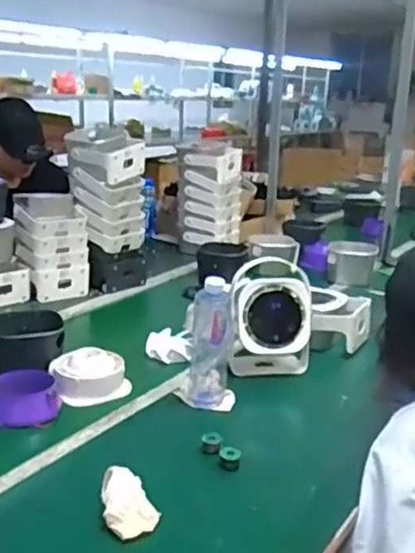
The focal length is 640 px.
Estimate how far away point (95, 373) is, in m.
1.169
